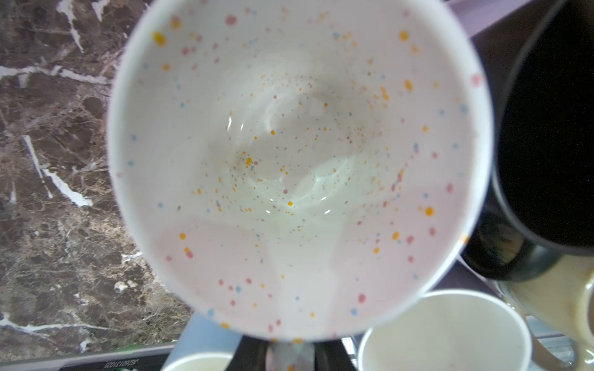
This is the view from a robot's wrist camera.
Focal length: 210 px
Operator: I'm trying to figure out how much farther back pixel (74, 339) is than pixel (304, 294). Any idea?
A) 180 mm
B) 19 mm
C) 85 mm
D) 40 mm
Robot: A) 180 mm
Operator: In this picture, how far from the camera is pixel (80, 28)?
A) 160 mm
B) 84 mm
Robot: A) 160 mm
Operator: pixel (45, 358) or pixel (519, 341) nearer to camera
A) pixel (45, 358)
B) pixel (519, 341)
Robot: B) pixel (519, 341)
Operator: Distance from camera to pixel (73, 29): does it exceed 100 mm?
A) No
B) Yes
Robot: B) Yes
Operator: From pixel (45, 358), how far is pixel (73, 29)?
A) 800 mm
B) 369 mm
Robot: B) 369 mm
